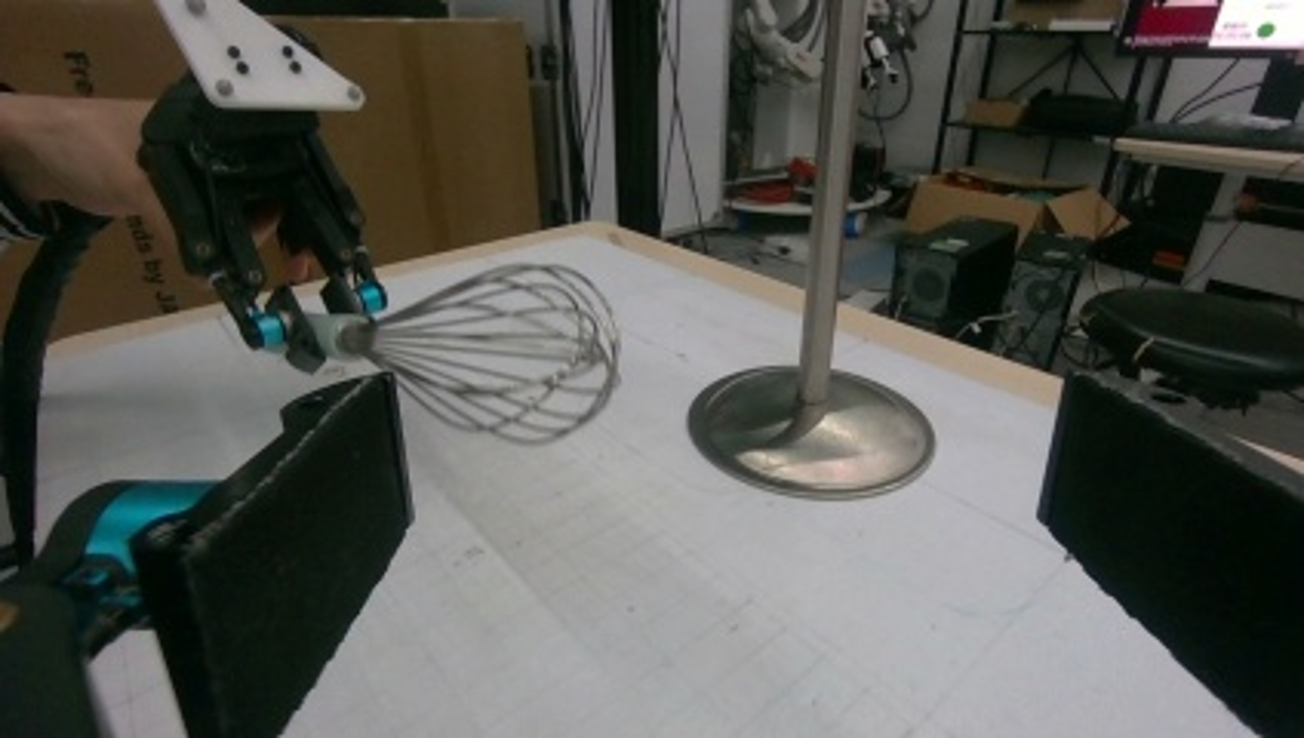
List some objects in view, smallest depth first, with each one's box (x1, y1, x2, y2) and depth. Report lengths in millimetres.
desk: [40, 224, 1246, 738], 301 mm
round metal stand: [689, 0, 935, 498], 395 mm
black stool: [1079, 289, 1304, 409], 963 mm
desk: [1113, 138, 1304, 301], 1516 mm
black computer tower: [990, 234, 1092, 369], 1658 mm
black computer tower: [889, 218, 1018, 347], 1678 mm
large cardboard box: [0, 0, 538, 335], 1974 mm
open cardboard box: [904, 169, 1129, 246], 2374 mm

